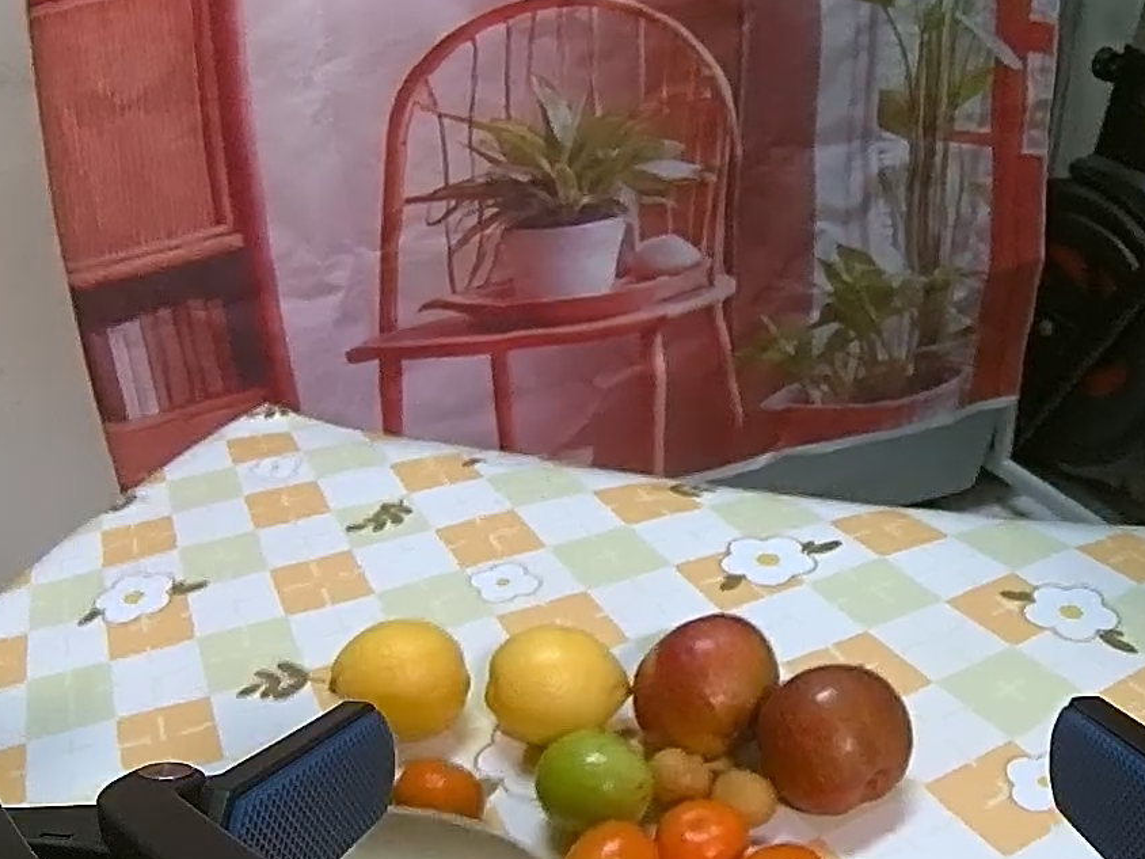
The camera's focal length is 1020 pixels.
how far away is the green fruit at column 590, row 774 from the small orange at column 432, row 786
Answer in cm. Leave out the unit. 6.7
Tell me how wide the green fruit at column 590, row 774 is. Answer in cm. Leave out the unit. 4.6
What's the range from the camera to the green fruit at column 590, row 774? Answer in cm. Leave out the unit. 38.7
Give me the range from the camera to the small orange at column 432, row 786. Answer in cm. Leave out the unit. 38.9
